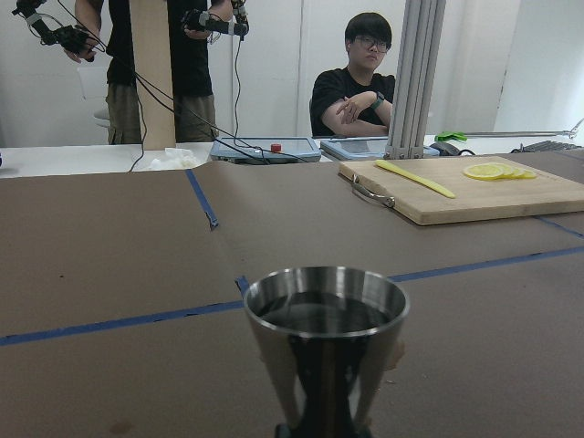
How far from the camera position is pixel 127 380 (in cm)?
25.5

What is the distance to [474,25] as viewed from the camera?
8.273 ft

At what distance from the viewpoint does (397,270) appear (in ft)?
1.307

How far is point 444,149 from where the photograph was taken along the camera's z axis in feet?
4.238

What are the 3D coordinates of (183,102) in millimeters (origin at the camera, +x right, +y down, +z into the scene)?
(-399, -437, 1561)

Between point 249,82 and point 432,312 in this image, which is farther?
point 249,82

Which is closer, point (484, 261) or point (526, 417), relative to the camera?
point (526, 417)

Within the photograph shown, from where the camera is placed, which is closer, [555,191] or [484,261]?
[484,261]

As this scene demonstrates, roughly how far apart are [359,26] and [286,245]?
1619 mm

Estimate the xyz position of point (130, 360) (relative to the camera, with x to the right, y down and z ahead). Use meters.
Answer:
(-0.104, 0.089, 0.270)

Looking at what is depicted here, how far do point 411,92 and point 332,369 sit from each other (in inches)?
26.13

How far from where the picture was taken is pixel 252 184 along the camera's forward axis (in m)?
0.626

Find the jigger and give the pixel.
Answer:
[325,315]

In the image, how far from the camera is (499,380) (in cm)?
26.8

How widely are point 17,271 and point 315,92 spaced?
64.76 inches

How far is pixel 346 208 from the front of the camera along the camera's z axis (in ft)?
1.796

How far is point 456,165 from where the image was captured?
0.708 metres

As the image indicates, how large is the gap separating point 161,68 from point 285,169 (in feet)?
2.176
